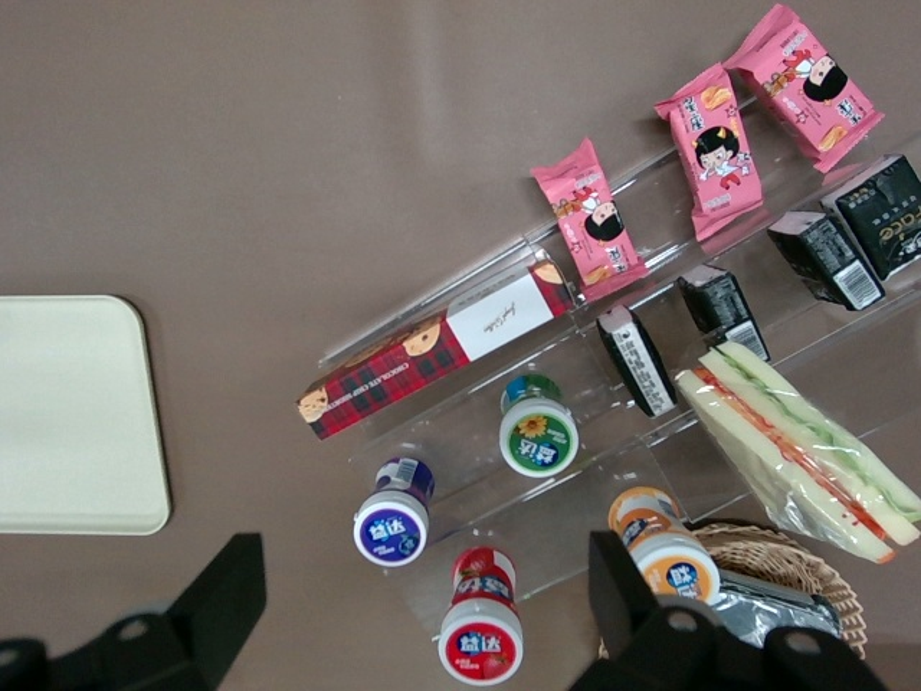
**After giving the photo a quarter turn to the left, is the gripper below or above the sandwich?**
Below.

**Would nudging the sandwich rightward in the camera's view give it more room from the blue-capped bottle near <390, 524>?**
Yes.

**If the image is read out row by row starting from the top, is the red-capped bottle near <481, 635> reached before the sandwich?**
No.

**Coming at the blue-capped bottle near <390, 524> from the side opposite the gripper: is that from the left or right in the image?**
Left.

